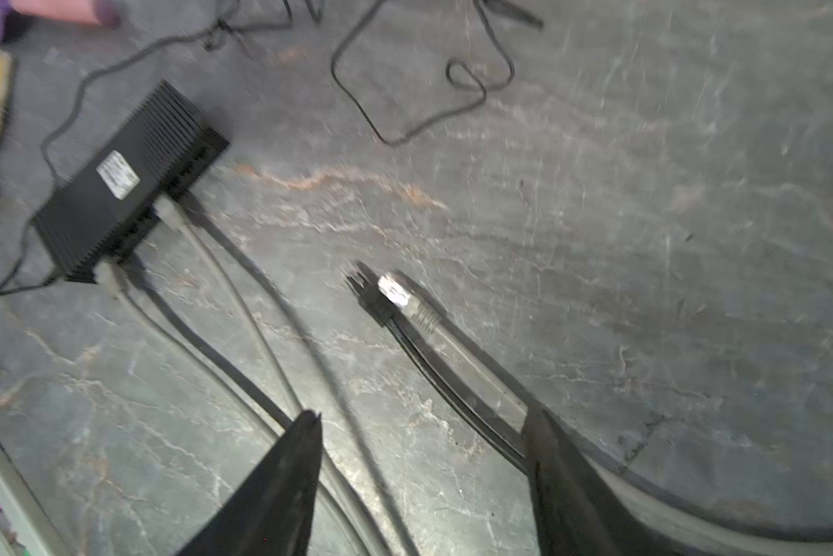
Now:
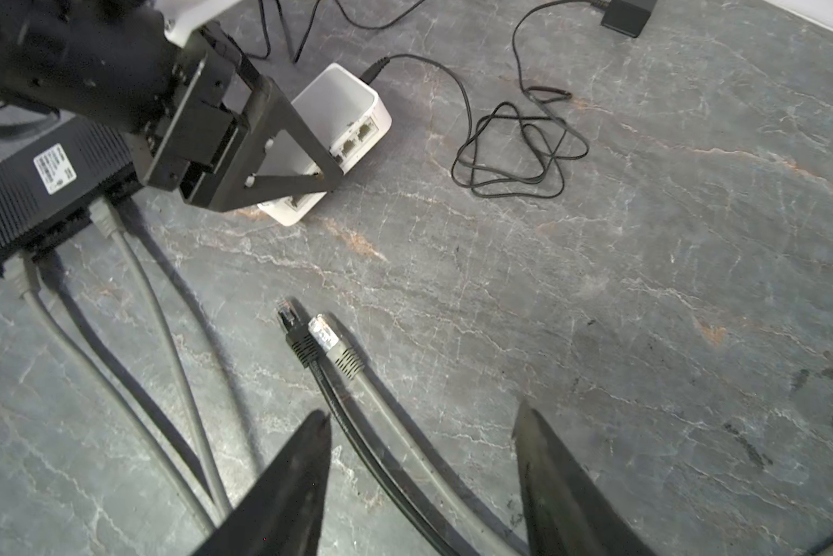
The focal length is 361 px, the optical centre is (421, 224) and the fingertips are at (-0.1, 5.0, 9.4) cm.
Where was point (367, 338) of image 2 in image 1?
[440, 290]
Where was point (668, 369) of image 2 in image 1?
[795, 275]
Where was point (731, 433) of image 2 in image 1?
out of view
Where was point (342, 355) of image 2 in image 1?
[417, 310]
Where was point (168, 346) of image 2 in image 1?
[250, 324]
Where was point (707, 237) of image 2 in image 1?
[828, 114]
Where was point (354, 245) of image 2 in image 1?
[410, 198]
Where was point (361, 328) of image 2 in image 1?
[432, 281]
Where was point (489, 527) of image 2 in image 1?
[602, 465]
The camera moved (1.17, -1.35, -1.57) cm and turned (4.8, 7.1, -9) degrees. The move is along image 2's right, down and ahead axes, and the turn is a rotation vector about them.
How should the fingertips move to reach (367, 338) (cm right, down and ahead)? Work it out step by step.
In image 1: (440, 290)
Lens distortion: small, but non-square pixels can throw off triangulation
Depth by eye ≈ 23.7 cm
Right of the camera ≈ -3.5 cm
Down from the camera ≈ 7.0 cm
From the fingertips = (right, down, depth) - fingertips = (-3.5, 7.0, 23.7) - (-0.1, 5.0, 9.4) = (-3.4, 2.0, 14.3) cm
Would closing now pinch that exact spot? no
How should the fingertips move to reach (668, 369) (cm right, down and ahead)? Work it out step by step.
In image 1: (795, 275)
Lens distortion: small
With the camera's turn undone = (795, 275) rotated by (-4.8, -7.1, 9) degrees = (706, 349)
Parallax in x = 706 - 668 = 38 px
Pixels from centre = 706 - 421 = 285 px
Depth = (focal length × move right - pixels from centre × move ahead) / parallax = (361 × 1.17 - 285 × (-1.57)) / 38 = (422.37 - (-447.45)) / 38 = 869.82 / 38 = 22.9 cm
Right of the camera ≈ 15.6 cm
Down from the camera ≈ 8.6 cm
From the fingertips = (right, down, depth) - fingertips = (15.6, 8.6, 22.9) - (-0.1, 5.0, 9.4) = (15.7, 3.6, 13.5) cm
Would closing now pinch that exact spot? no
